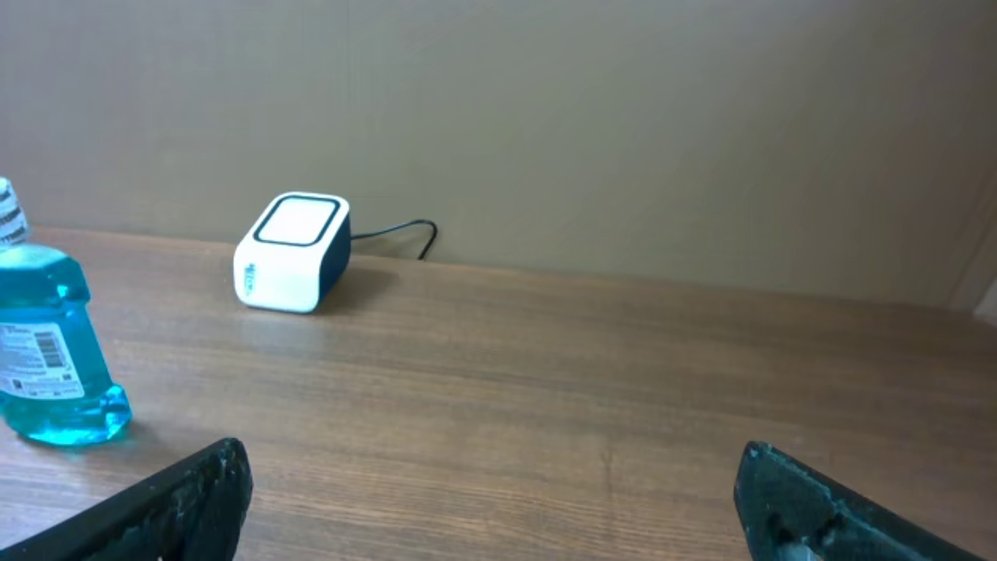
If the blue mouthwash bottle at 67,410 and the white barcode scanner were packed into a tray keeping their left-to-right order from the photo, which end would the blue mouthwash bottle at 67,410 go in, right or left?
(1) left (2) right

(1) left

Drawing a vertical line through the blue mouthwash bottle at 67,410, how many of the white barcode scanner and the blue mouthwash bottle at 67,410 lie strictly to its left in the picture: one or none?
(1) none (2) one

(1) none

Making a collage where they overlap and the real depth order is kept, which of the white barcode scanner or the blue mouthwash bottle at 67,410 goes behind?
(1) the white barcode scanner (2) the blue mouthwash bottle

(1) the white barcode scanner

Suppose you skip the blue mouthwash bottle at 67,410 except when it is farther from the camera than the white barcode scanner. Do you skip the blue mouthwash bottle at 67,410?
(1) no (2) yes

(2) yes

